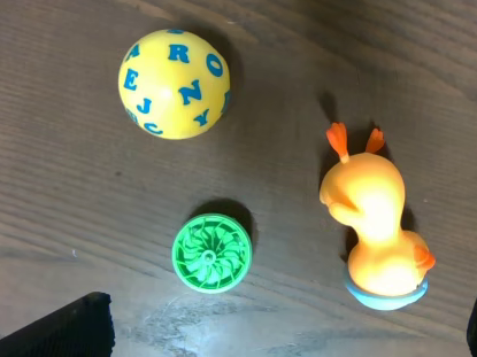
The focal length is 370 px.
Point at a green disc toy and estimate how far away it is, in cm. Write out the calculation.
Location: (212, 245)
Opposite edges: (172, 253), (251, 253)
Span in the image = 251 - 172 = 79 px
Real span ≈ 5.0 cm
Depth = focal length × real span / span in the image = 370 × 5.0 / 79 = 23.4 cm
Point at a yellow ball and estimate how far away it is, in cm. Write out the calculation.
Location: (174, 70)
Opposite edges: (118, 84), (229, 84)
Span in the image = 229 - 118 = 111 px
Real span ≈ 6.2 cm
Depth = focal length × real span / span in the image = 370 × 6.2 / 111 = 20.7 cm
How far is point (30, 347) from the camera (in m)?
0.067
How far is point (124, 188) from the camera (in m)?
0.261
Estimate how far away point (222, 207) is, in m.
0.266
